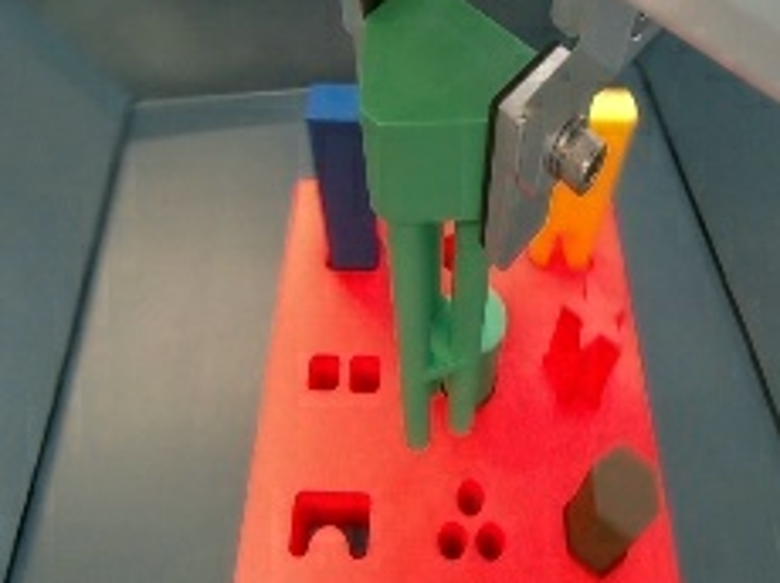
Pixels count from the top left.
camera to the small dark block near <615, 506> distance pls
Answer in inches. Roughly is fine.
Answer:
Close to 9 in.
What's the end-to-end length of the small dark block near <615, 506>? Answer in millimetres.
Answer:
My estimate is 52 mm.
